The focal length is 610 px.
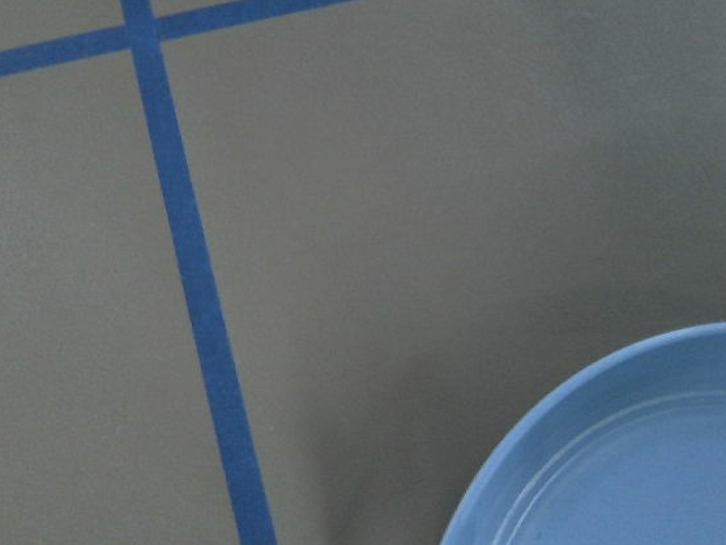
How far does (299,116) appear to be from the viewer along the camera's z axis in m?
0.211

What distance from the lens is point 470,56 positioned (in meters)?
0.219

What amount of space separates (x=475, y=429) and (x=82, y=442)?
0.118 m

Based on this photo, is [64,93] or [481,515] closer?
[481,515]

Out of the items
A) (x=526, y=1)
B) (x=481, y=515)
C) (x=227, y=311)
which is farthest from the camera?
(x=526, y=1)

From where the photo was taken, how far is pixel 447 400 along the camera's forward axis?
0.188 metres

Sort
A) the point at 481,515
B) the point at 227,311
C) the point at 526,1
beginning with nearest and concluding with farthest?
the point at 481,515, the point at 227,311, the point at 526,1

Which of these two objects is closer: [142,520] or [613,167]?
[142,520]

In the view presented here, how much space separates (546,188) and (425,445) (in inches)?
3.74

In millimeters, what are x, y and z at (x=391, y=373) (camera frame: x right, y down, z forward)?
(9, 32, 190)

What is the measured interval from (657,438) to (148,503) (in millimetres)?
154

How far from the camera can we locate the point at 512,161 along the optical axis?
209mm

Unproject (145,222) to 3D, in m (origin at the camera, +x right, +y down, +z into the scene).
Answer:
(-0.071, -0.016, 0.200)

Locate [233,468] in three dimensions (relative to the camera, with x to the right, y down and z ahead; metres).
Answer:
(-0.039, 0.059, 0.182)

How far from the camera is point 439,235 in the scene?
20.2cm

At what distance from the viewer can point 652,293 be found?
199 mm

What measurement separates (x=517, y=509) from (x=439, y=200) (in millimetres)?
100

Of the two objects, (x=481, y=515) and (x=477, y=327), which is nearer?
(x=481, y=515)

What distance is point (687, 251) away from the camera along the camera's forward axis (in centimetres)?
20.2

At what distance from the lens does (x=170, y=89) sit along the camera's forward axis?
8.36 inches

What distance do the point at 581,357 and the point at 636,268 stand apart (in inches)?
1.44

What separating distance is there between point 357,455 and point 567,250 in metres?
0.096

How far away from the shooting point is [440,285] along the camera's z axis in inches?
7.77
